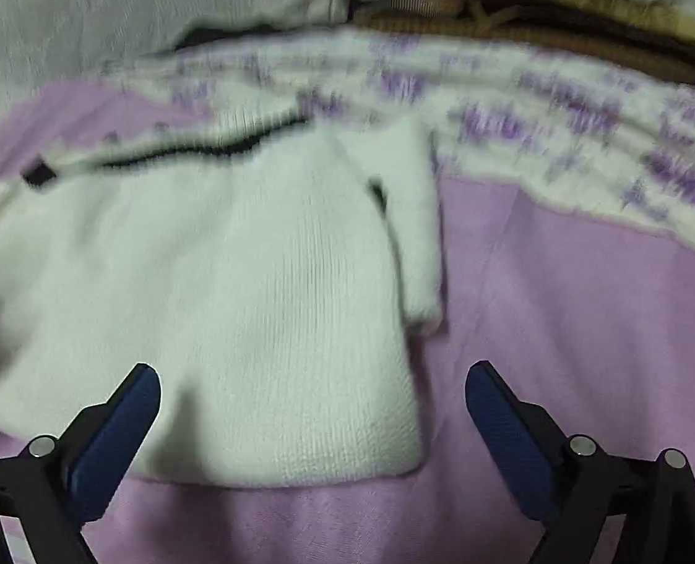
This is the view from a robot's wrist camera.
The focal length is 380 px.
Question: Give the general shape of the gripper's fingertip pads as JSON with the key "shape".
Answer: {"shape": "elongated with rounded ends"}

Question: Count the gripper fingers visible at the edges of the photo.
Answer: Two fingers

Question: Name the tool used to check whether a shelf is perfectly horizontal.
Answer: A spirit level

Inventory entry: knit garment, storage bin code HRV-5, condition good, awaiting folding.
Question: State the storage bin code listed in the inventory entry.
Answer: The storage bin code is HRV-5.

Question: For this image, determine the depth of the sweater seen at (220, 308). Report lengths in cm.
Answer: About 14.8 cm.

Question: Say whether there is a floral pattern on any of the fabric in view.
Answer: Yes, there is.

